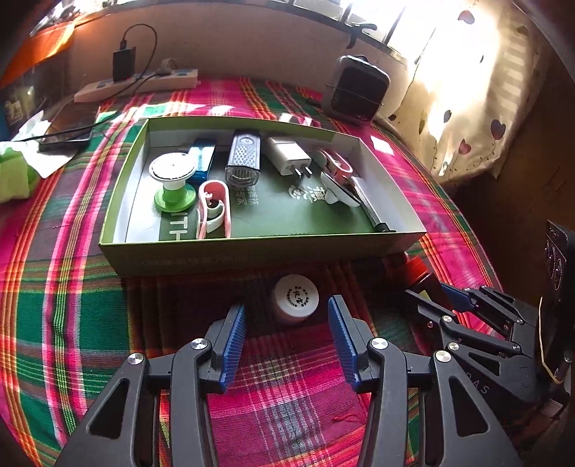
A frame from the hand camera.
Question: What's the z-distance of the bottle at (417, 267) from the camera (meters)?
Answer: The bottle at (417, 267) lies at roughly 0.154 m from the camera.

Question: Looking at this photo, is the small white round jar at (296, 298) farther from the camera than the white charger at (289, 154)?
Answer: no

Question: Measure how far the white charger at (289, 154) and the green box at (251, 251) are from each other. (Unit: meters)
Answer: Straight-line distance, the white charger at (289, 154) to the green box at (251, 251): 0.118 m.

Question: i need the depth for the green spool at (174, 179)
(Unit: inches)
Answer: In camera coordinates, the green spool at (174, 179) has a depth of 4.8 in.

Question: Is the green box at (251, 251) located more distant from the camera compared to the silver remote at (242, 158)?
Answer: no

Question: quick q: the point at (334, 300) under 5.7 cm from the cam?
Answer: no

